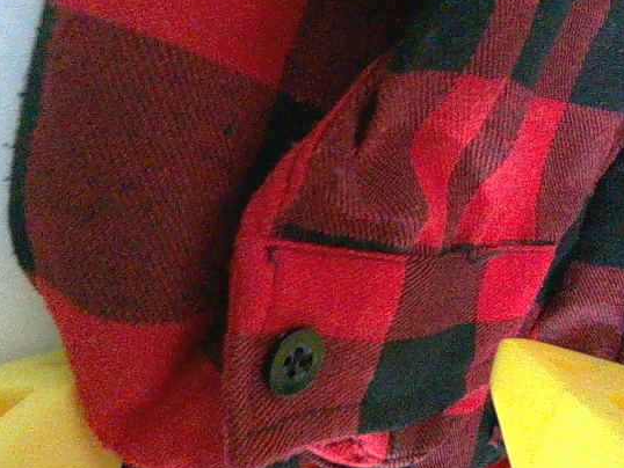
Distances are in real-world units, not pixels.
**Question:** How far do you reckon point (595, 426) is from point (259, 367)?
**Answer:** 0.049 m.

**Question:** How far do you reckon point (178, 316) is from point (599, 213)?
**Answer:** 0.142 m.

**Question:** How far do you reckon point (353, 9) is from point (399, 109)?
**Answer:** 0.018 m.

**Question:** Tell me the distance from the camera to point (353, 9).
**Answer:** 0.072 m.

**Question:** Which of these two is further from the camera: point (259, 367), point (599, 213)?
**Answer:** Point (599, 213).

